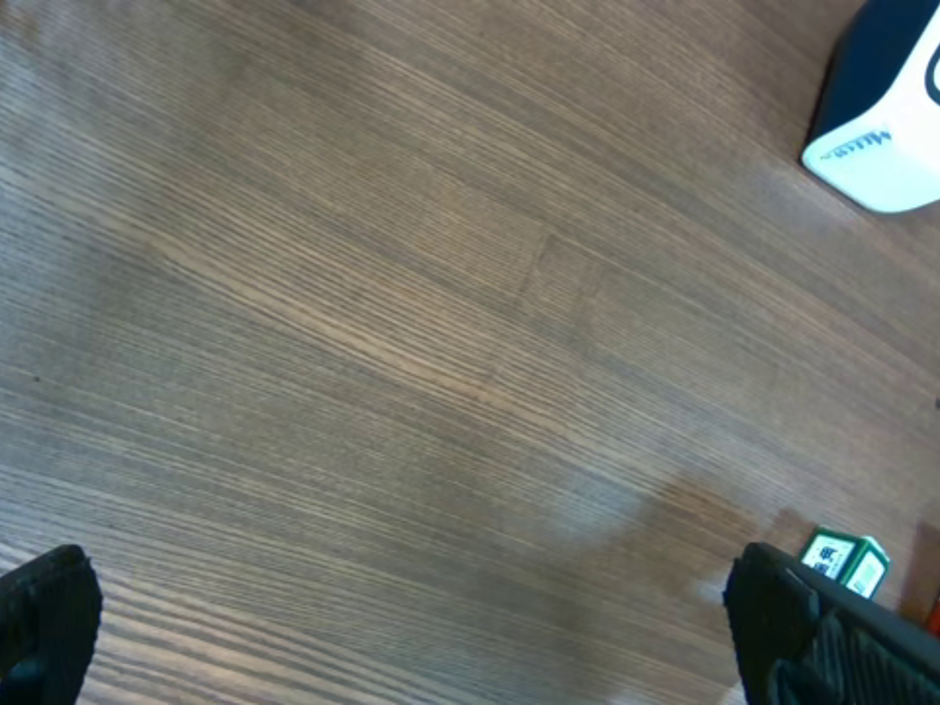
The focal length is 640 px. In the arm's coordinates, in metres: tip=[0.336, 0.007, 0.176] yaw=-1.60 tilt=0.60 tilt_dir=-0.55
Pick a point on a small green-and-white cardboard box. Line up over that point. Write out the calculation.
Small green-and-white cardboard box: at (848, 557)
Spot straight below the gripper: (270, 455)
Error right in the image: about 0.313 m
Error up in the image: about -0.061 m
Image right, in the arm's axes = (cos(yaw), sin(yaw)) = (cos(-1.60), sin(-1.60)) = (-0.029, -1.000)
Image up, in the arm's axes = (-sin(yaw), cos(yaw)) = (1.000, -0.029)
Move = error right * image right + error up * image up = 0.313 * (-0.029, -1.000) + (-0.061) * (1.000, -0.029) = (-0.070, -0.311) m
Target = tip + move = (0.336, 0.007) + (-0.070, -0.311) = (0.266, -0.304) m
Distance to move = sqrt((-0.070)^2 + (-0.311)^2) = 0.319 m
Already lined up (within 0.02 m)? 0.319 >= 0.02, so no
